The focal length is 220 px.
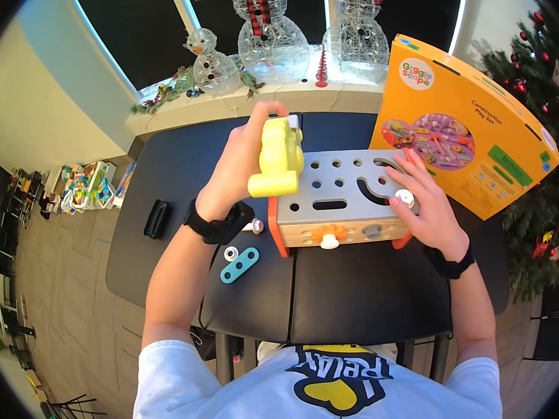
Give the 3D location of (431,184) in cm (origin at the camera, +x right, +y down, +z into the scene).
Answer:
(23.3, -3.7, 26.7)

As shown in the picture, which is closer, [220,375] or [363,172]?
[363,172]

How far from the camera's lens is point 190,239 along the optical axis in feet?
0.840

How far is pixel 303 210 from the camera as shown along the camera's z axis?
31.6cm

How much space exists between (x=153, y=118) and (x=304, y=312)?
5.769 feet

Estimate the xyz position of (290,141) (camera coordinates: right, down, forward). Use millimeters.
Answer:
(11, -69, 211)

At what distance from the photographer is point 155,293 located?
0.261 metres

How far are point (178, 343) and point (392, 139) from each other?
56.6 cm

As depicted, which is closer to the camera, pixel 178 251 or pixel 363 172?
pixel 178 251

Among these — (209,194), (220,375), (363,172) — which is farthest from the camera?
(220,375)

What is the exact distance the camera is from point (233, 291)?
17.42 inches

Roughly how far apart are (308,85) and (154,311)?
4.540ft

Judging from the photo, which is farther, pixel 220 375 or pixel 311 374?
pixel 220 375

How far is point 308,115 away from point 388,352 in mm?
692

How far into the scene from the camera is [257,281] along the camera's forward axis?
0.446m

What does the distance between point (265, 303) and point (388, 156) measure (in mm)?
381

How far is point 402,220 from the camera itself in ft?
0.903

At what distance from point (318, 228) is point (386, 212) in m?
0.105

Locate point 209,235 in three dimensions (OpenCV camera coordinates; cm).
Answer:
(-8.9, 3.3, 26.3)

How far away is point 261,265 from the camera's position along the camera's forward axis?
1.487 ft

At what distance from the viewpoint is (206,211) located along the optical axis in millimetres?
251

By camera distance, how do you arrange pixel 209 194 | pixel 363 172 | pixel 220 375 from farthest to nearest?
pixel 220 375 > pixel 363 172 > pixel 209 194

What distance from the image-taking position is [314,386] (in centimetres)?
22.5
